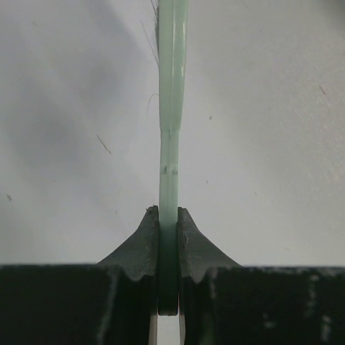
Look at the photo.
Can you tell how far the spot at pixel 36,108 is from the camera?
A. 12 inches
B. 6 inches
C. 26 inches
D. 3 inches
A. 12 inches
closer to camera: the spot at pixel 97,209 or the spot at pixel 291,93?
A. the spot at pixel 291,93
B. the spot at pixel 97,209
A. the spot at pixel 291,93
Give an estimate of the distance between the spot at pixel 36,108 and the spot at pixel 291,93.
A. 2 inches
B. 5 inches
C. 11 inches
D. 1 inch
C. 11 inches
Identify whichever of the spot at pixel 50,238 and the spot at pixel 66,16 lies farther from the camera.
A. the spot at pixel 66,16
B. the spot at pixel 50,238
B. the spot at pixel 50,238
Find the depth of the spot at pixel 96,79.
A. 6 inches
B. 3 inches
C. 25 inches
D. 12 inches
D. 12 inches
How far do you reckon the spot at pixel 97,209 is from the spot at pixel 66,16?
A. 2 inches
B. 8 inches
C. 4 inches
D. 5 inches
B. 8 inches
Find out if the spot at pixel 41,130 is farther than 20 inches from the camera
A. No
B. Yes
A. No
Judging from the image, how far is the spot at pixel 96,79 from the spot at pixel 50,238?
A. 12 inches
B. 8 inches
B. 8 inches
